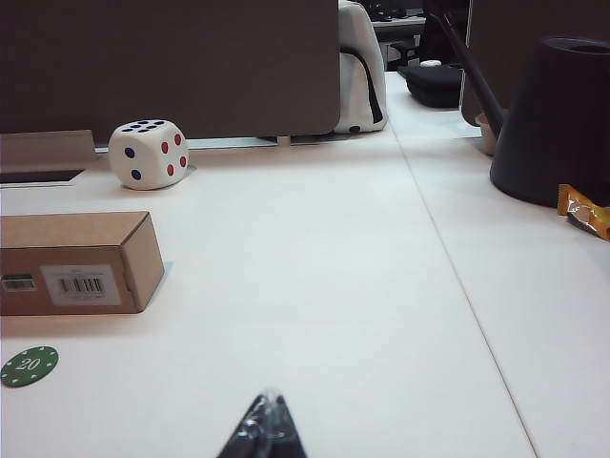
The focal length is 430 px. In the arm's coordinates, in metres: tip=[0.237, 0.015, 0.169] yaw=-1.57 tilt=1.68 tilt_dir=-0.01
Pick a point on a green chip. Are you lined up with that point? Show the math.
Green chip: pixel (29, 364)
Where the gripper would land, going straight down: below the picture
Offset right in the picture ~ -0.215 m
Offset up in the picture ~ 0.173 m
Picture right, in the arm's axes = (cos(yaw), sin(yaw)) = (cos(-1.57), sin(-1.57)) = (0.001, -1.000)
Picture up, in the arm's axes = (-sin(yaw), cos(yaw)) = (1.000, 0.001)
Move = offset right * picture right + offset up * picture up = -0.215 * (0.001, -1.000) + 0.173 * (1.000, 0.001) = (0.173, 0.215) m
Target = tip + move = (0.237, 0.015) + (0.173, 0.215) = (0.410, 0.230) m
Distance to move = sqrt(0.173**2 + 0.215**2) = 0.276 m
Lined up (within 0.02 m)? 0.276 >= 0.02, so no
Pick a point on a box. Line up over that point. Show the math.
Box: pixel (77, 262)
Where the gripper would land, going straight down: below the picture
Offset right in the picture ~ -0.191 m
Offset up in the picture ~ 0.231 m
Picture right, in the arm's axes = (cos(yaw), sin(yaw)) = (cos(-1.57), sin(-1.57)) = (0.001, -1.000)
Picture up, in the arm's axes = (-sin(yaw), cos(yaw)) = (1.000, 0.001)
Move = offset right * picture right + offset up * picture up = -0.191 * (0.001, -1.000) + 0.231 * (1.000, 0.001) = (0.231, 0.191) m
Target = tip + move = (0.237, 0.015) + (0.231, 0.191) = (0.468, 0.206) m
Distance to move = sqrt(0.231**2 + 0.191**2) = 0.300 m
Lined up before the move (within 0.02 m)? 0.300 >= 0.02, so no
